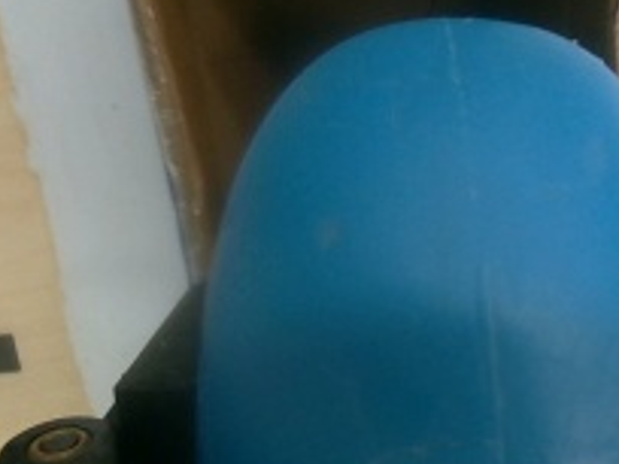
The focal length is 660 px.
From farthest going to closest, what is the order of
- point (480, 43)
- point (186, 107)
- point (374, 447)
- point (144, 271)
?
point (144, 271)
point (186, 107)
point (480, 43)
point (374, 447)

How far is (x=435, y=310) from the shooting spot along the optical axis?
64mm

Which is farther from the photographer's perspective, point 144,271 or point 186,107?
point 144,271

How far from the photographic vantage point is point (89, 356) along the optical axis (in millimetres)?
352

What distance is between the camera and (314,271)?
6.9 cm

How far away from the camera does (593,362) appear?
6.1 centimetres

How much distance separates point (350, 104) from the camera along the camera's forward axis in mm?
79

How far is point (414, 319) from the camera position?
0.209 feet

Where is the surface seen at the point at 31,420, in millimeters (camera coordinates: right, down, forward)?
(-152, 104, 371)

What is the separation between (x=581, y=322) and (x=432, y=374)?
0.016 m

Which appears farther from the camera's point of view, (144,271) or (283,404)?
(144,271)

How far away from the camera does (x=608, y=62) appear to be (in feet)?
0.433

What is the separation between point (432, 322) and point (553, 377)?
0.013 meters

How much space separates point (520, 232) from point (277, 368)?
1.13 inches

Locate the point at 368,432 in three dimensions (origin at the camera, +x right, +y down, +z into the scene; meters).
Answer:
(0.006, 0.019, 0.061)

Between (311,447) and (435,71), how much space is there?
4.5 cm

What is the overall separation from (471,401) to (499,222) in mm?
19

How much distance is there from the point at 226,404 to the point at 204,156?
0.313 ft

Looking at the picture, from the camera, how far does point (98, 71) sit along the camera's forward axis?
32.2cm

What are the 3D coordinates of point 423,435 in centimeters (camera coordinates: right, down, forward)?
(1.1, 1.9, 6.0)

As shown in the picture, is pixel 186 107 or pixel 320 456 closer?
pixel 320 456

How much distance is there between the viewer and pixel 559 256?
0.214 ft

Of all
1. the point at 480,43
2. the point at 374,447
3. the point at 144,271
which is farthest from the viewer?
the point at 144,271
